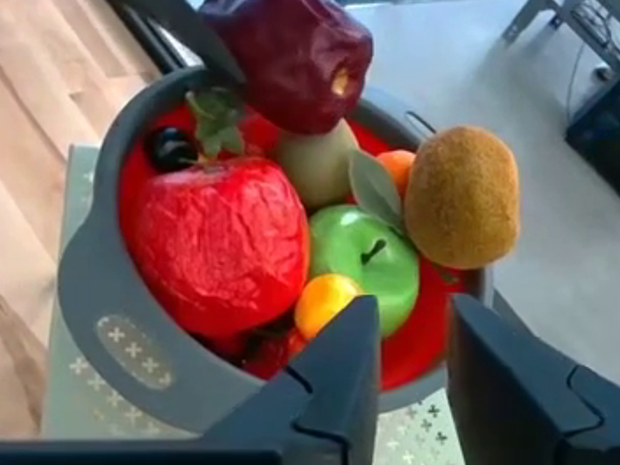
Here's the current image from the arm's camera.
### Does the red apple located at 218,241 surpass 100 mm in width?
no

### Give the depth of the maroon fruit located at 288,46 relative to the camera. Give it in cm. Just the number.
24

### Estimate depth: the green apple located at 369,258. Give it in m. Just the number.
0.29

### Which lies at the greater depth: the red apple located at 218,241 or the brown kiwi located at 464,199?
brown kiwi

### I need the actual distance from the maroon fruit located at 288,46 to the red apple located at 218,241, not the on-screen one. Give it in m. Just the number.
0.09

